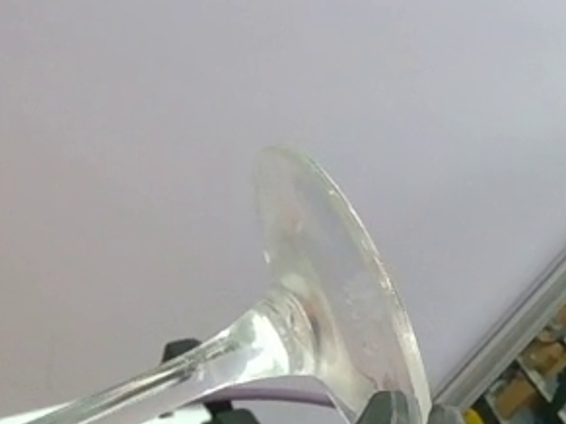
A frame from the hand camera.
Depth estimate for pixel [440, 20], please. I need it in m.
About 0.754 m
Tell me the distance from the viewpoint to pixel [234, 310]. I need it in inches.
About 32.1 in
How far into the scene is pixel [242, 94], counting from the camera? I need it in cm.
About 76.2 cm
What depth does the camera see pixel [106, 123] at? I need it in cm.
About 76.5 cm
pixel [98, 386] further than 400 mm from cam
Yes
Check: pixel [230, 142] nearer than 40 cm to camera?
No
